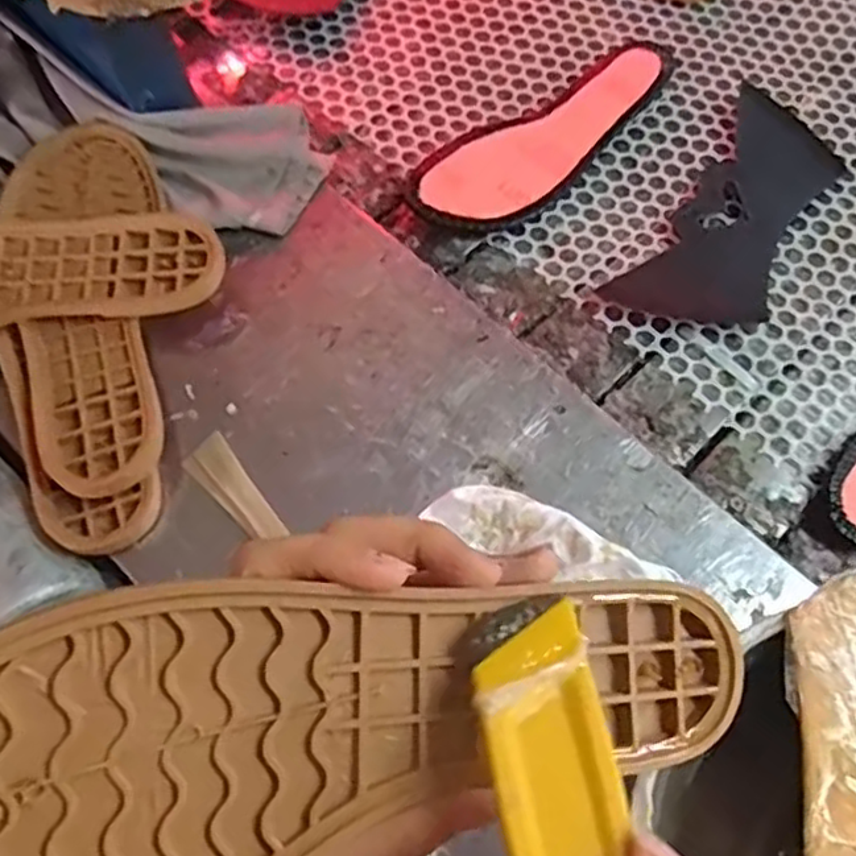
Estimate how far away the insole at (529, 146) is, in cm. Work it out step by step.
Edge pixels: (416, 207), (672, 65)
True span ≈ 20.4 cm
Apparent span = √((672 − 416)² + (207 − 65)²) = 293 px
Focal length ≈ 810 px
Depth = focal length × true span / apparent span = 810 × 20.4 / 293 = 56.4 cm
